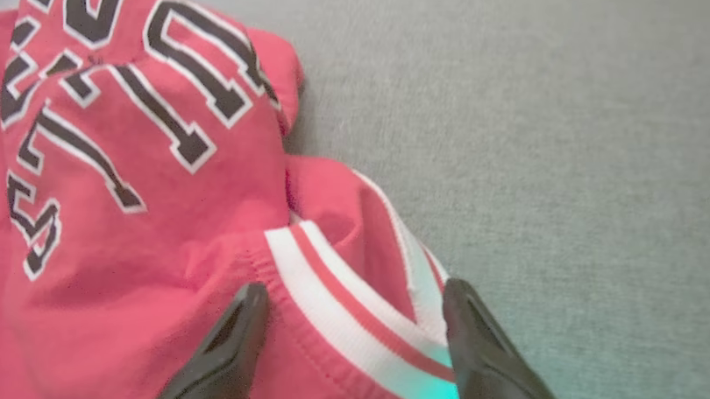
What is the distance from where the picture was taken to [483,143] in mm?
196

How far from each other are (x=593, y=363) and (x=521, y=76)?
0.15 meters

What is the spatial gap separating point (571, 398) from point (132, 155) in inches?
6.17

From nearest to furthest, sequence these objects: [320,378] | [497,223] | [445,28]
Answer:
[320,378] < [497,223] < [445,28]

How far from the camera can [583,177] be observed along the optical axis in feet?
0.58

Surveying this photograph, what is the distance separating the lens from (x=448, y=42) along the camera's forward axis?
0.831 feet

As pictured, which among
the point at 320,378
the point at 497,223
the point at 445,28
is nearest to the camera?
the point at 320,378

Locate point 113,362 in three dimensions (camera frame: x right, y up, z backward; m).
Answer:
(-0.058, -0.039, -0.097)

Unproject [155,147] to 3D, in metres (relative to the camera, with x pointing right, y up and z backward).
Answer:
(-0.065, 0.017, -0.142)

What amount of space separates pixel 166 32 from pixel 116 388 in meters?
0.12

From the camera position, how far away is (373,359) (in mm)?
97

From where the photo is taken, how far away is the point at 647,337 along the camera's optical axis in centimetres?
13.3

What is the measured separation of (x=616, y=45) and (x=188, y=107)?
0.22 metres

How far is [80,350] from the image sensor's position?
10.2cm

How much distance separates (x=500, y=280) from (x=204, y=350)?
0.11 meters

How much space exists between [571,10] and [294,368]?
26.9cm

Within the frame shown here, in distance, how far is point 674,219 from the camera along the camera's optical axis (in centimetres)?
16.0

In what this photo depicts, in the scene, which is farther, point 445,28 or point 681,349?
point 445,28

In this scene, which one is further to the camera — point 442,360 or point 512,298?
point 512,298

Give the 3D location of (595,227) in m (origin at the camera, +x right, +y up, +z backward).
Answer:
(0.090, -0.010, -0.162)

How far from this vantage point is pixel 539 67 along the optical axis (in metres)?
0.23

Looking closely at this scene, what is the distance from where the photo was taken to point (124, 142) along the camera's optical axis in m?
0.14

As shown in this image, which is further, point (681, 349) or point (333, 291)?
point (681, 349)
